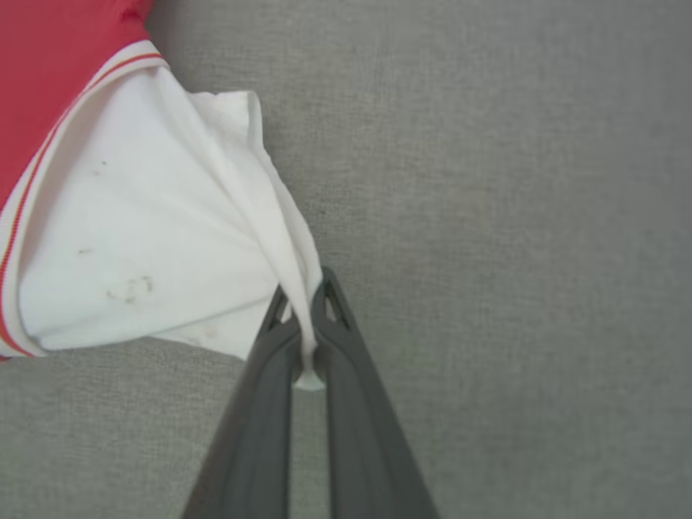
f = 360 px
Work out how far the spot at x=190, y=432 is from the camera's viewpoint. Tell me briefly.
Estimated at 14.6 cm.
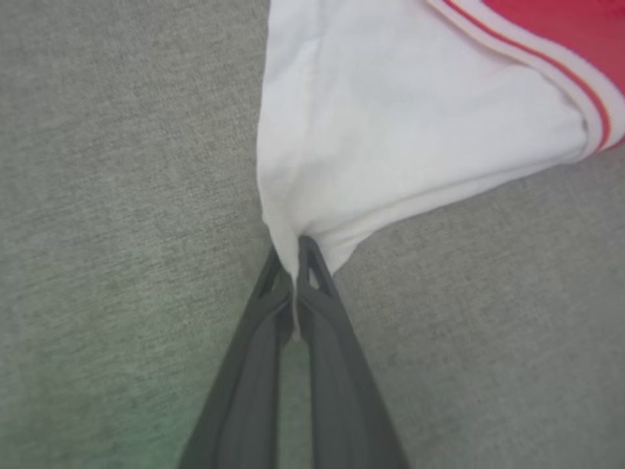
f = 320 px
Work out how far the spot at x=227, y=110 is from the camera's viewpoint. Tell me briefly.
Estimated at 10.5 cm.
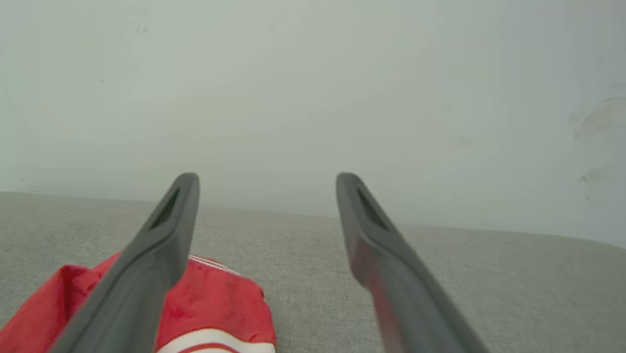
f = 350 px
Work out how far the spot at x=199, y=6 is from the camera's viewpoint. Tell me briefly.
Estimated at 53.8 cm.
